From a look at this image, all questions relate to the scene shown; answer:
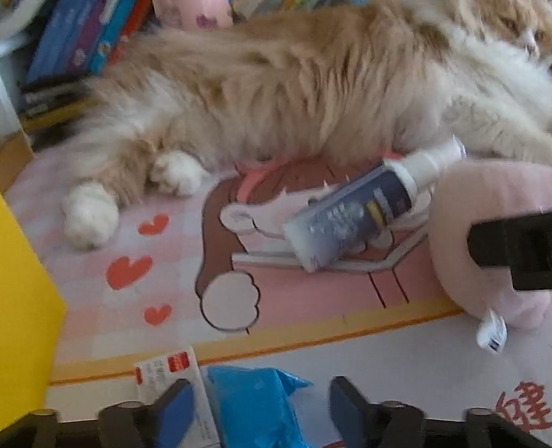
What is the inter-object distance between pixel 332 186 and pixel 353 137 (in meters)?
0.050

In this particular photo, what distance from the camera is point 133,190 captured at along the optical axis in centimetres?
30.7

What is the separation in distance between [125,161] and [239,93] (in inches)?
4.09

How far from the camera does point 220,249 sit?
255mm

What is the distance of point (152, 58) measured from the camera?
1.040 ft

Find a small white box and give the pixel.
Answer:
(202, 424)

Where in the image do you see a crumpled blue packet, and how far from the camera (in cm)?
(260, 419), 13.5 cm

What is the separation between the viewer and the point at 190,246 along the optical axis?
0.854ft

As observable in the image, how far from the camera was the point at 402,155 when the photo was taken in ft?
1.067

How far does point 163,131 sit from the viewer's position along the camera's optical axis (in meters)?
0.308

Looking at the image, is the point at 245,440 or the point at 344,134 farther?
the point at 344,134

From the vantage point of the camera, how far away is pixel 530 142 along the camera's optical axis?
28.5 cm

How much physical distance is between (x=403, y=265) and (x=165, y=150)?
7.91 inches

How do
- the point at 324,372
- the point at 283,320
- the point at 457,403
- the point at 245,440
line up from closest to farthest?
the point at 245,440 < the point at 457,403 < the point at 324,372 < the point at 283,320

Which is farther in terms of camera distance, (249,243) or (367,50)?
(367,50)

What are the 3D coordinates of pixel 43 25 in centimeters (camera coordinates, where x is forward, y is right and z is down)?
(47.1, -33.3, -31.0)

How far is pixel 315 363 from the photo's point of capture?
0.587ft

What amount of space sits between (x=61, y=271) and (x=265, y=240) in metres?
0.149

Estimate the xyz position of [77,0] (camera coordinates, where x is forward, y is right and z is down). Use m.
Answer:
(0.449, -0.266, -0.324)
